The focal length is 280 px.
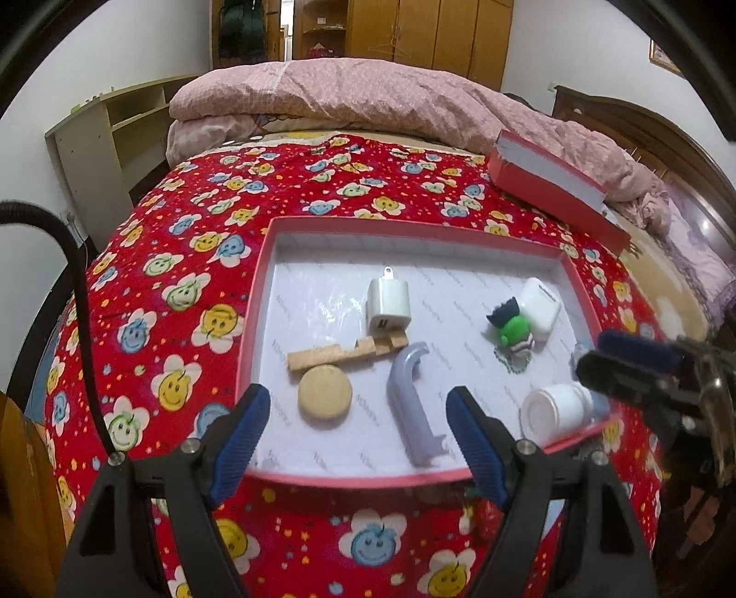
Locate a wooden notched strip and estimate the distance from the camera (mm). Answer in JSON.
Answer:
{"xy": [341, 354], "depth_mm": 166}

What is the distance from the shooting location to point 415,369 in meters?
0.179

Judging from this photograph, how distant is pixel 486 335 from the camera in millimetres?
198

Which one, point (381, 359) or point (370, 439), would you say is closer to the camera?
point (370, 439)

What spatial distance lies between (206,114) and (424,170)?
58.4 centimetres

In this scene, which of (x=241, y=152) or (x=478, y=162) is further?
(x=478, y=162)

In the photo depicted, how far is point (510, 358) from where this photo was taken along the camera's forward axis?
0.188m

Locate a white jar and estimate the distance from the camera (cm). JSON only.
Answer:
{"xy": [554, 412], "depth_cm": 13.3}

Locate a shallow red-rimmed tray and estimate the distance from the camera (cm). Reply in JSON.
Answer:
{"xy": [258, 295], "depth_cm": 16.9}

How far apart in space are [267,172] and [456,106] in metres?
0.544

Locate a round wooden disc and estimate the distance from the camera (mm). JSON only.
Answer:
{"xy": [324, 391], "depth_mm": 154}

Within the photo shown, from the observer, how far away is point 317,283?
0.672 feet

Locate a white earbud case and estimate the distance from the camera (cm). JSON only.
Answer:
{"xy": [541, 306], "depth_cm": 19.4}

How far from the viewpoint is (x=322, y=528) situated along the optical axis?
12.5 cm

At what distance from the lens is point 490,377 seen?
0.181 metres

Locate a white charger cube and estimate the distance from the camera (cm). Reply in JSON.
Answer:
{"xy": [388, 301], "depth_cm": 17.3}

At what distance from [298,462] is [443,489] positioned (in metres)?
0.088

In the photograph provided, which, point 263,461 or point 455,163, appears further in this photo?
point 455,163

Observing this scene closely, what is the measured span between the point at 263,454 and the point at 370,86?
0.766 m

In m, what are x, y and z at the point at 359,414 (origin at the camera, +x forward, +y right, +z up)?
(0.161, 0.002, -0.059)

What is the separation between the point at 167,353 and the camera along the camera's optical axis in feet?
0.540

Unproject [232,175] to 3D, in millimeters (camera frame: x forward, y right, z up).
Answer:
(341, -177, 199)

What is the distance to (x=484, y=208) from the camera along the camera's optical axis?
0.336 m
